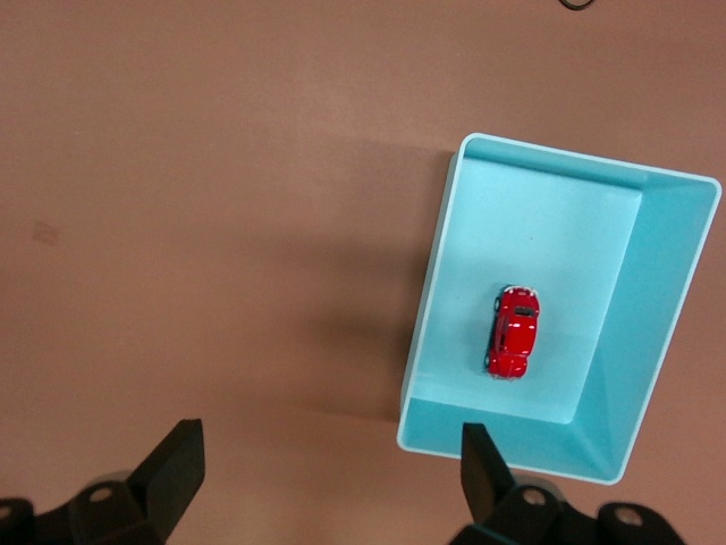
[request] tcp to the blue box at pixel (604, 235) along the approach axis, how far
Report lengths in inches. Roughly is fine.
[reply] 13 in
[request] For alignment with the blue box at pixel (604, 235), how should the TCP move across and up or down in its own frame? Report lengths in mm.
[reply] 284 mm right, 65 mm up
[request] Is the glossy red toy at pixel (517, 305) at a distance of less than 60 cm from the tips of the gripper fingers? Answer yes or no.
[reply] Yes
